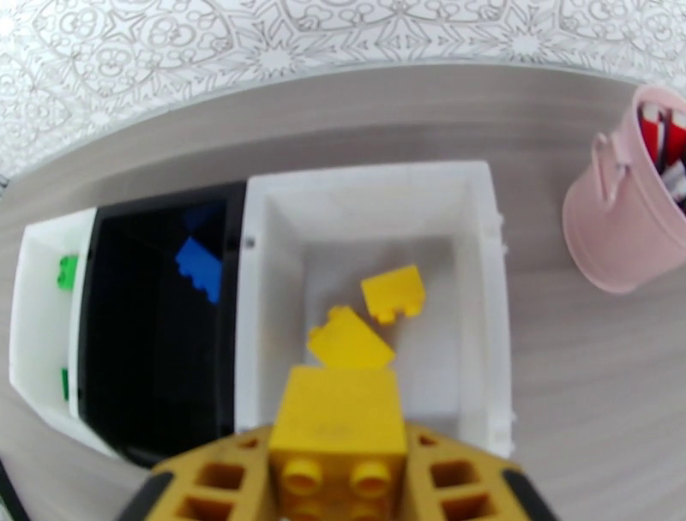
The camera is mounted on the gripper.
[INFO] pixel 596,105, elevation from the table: 0.000 meters
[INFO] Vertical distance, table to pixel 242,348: 0.077 meters
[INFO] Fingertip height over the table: 0.128 meters
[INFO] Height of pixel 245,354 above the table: 0.077 meters
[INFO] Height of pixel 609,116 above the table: 0.000 meters
